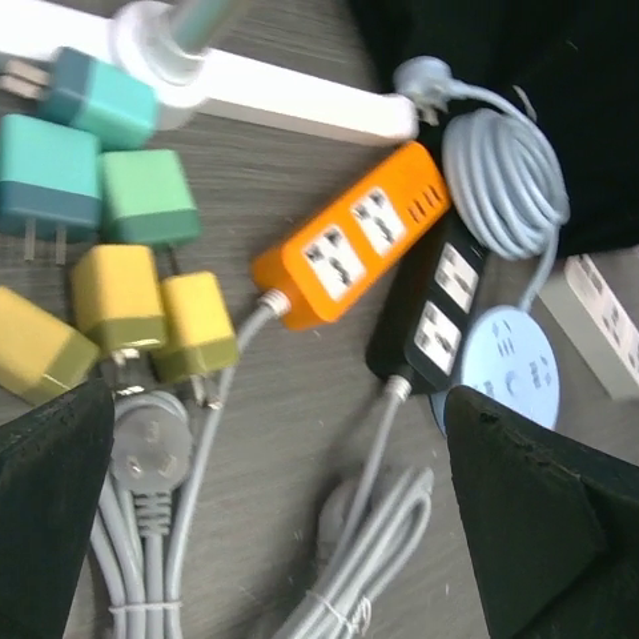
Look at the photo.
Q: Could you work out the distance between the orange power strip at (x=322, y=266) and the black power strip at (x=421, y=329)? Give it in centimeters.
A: Best guess: 8.0 centimeters.
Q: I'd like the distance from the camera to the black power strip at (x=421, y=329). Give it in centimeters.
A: The depth is 35.1 centimeters.
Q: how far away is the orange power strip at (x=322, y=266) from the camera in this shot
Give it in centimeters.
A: 31.4 centimeters.
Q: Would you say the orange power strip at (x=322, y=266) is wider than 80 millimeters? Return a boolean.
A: false
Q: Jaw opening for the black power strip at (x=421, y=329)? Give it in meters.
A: Somewhere near 0.057 meters.
